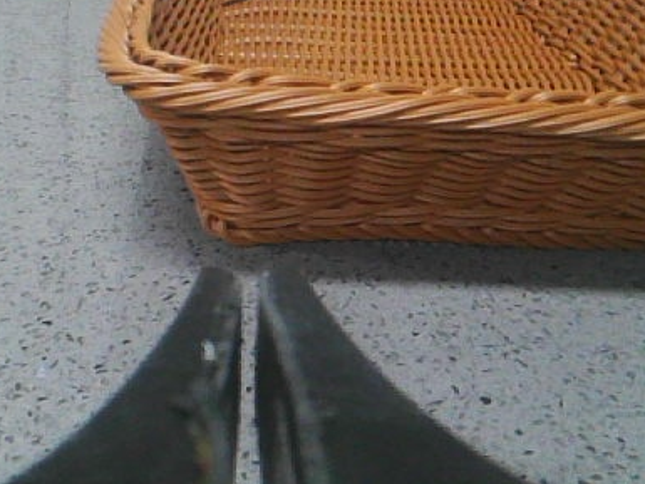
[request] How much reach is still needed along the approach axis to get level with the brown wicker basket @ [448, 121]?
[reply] 10 centimetres.
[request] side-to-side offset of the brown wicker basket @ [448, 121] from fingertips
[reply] 5 centimetres to the right.
